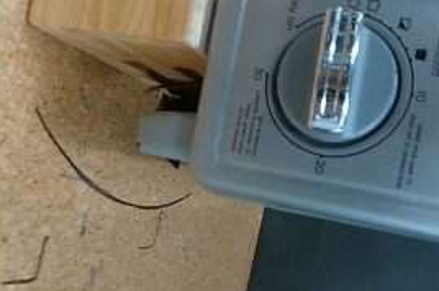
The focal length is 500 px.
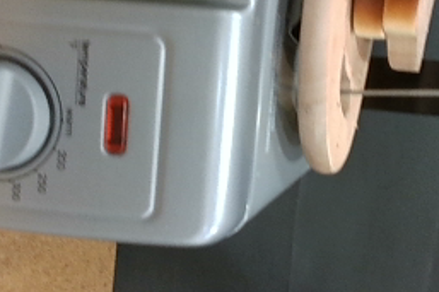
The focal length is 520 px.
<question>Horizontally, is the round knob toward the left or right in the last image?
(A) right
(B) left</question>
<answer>B</answer>
